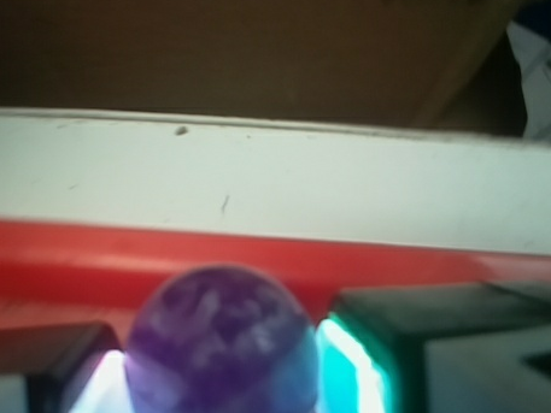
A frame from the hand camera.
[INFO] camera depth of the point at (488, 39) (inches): 6.7
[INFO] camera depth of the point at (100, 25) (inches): 5.2
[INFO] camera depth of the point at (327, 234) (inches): 4.4
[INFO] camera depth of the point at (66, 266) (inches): 3.3
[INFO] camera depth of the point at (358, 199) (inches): 4.6
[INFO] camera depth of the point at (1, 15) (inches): 4.7
